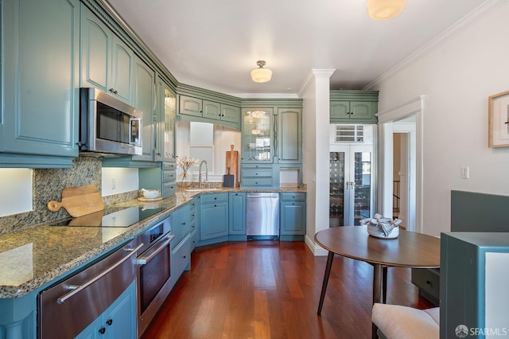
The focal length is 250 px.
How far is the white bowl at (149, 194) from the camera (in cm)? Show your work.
Opposite edges: (140, 193), (160, 194)
Actual size ≈ 23.2 cm
Size in the image = √((160 − 140)² + (194 − 193)²) = 20 px
Distance from the camera = focal length × actual size ÷ size in the image = 250 × 23.2 ÷ 20 = 290.0 cm
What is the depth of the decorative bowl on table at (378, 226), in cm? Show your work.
Opposite edges: (359, 221), (399, 230)
Actual size ≈ 31.7 cm
Size in the image = √((399 − 359)² + (230 − 221)²) = 41 px
Distance from the camera = focal length × actual size ÷ size in the image = 250 × 31.7 ÷ 41 = 193.3 cm
